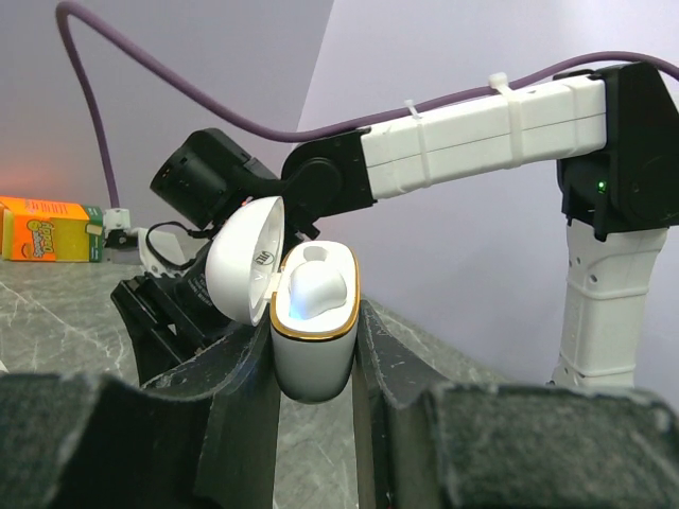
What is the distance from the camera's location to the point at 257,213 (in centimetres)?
11.8

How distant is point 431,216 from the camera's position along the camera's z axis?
818 millimetres

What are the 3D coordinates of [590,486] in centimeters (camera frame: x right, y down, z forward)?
(1.8, 1.6, 2.9)

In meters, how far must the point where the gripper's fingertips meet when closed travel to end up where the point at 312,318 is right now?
0.048

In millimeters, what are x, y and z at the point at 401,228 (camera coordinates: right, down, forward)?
(130, -59, 857)

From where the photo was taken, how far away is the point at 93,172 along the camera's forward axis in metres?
0.689

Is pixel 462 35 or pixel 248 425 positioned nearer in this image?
pixel 248 425

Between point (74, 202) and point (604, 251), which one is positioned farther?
point (74, 202)

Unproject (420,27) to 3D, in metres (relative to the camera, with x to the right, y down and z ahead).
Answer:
(0.157, -0.440, 0.787)

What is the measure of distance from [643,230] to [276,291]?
1.102ft

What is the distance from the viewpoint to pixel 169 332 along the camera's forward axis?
33.0 cm

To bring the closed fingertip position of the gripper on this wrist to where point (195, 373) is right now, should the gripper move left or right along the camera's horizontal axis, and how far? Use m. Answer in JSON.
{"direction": "left", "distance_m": 0.021}

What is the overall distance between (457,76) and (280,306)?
0.774 metres

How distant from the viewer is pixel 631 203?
30.5cm

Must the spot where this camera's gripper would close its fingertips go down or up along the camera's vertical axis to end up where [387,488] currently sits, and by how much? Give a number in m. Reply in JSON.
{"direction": "down", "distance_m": 0.016}

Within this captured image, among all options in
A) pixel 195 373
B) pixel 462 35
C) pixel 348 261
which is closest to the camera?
pixel 195 373

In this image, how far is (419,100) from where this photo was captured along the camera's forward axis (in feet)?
2.636

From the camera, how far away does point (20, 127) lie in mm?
584

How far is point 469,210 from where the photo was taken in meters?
0.774

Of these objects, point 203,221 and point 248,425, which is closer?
point 248,425

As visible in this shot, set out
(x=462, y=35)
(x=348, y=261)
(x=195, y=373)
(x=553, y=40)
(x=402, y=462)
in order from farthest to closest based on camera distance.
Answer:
(x=462, y=35) > (x=553, y=40) > (x=348, y=261) > (x=195, y=373) > (x=402, y=462)

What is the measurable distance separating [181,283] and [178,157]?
0.099m

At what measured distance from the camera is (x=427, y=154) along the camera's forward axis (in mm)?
300

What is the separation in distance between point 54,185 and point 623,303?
2.540 ft

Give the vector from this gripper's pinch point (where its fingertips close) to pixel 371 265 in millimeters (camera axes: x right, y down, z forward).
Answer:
(79, 1, 757)

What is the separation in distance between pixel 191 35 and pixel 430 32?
0.433m

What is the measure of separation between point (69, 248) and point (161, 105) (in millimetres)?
288
